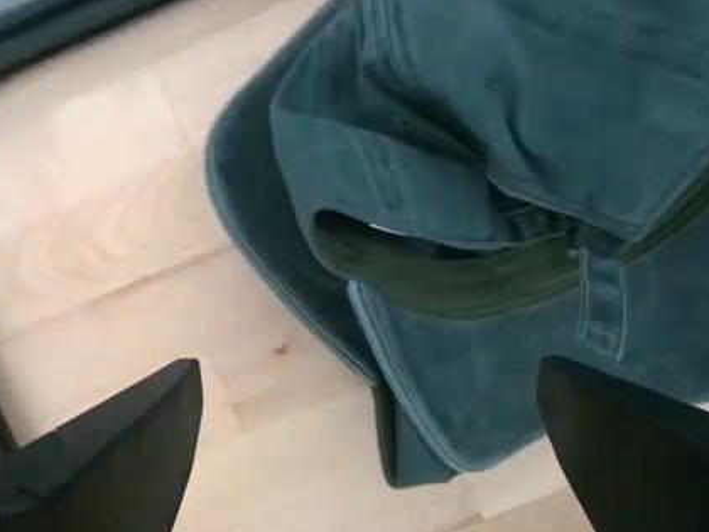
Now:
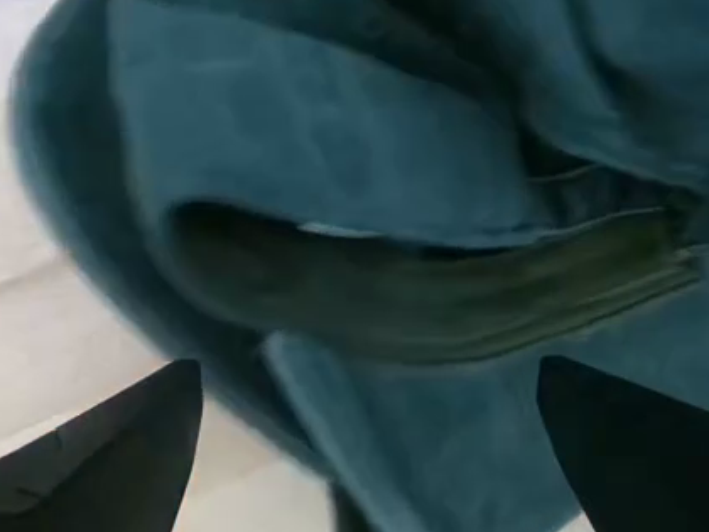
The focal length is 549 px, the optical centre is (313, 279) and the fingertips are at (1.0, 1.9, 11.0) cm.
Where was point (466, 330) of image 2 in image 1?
[461, 301]
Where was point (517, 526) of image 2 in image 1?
[491, 436]
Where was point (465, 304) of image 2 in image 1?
[460, 287]
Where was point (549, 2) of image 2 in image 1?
[498, 117]
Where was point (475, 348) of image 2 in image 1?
[466, 312]
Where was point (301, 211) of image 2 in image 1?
[368, 218]
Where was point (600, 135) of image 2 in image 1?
[526, 187]
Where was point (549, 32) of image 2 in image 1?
[497, 132]
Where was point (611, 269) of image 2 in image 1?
[545, 270]
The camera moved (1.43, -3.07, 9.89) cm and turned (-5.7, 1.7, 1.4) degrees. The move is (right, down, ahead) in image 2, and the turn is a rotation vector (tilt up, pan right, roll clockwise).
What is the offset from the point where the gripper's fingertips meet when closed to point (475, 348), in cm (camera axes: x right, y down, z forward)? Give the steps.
Match in image 1: (466, 312)
Lens distortion: small
Without the rotation = (466, 312) rotated by (5.7, -1.7, -1.4) degrees = (449, 254)
Parallax in y = 254 - 348 = -94 px
Pixels from centre = 254 - 279 = -25 px
Depth = (focal length * move down - pixels from centre * move ahead) / parallax = (549 * (-3.07) - (-25) * 9.89) / (-94) = (-1685.43 - (-247.25)) / (-94) = -1438.18 / (-94) = 15.3 cm
Right of the camera = (x - centre x) * depth / focal length = (475 - 313) * 15.3 / 549 = 4.5 cm
Down from the camera = (y - centre y) * depth / focal length = (348 - 279) * 15.3 / 549 = 1.9 cm
Offset = (right, down, depth) - fingertips = (4.5, 1.9, 15.3) - (1.0, 1.9, 11.0) = (3.5, 0.0, 4.3) cm
Between the fingers? no
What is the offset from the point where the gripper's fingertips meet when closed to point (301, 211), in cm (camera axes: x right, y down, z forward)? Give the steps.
Match in image 1: (368, 218)
Lens distortion: small
Without the rotation = (368, 218) rotated by (5.7, -1.7, -1.4) degrees = (350, 161)
Parallax in y = 161 - 211 = -50 px
Pixels from centre = 161 - 279 = -118 px
Depth = (focal length * move down - pixels from centre * move ahead) / parallax = (549 * (-3.07) - (-118) * 9.89) / (-50) = (-1685.43 - (-1167.02)) / (-50) = -518.41 / (-50) = 10.4 cm
Right of the camera = (x - centre x) * depth / focal length = (301 - 313) * 10.4 / 549 = -0.2 cm
Down from the camera = (y - centre y) * depth / focal length = (211 - 279) * 10.4 / 549 = -1.3 cm
Offset = (right, down, depth) - fingertips = (-0.2, -1.3, 10.4) - (1.0, 1.9, 11.0) = (-1.2, -3.2, -0.6) cm
Between the fingers? no
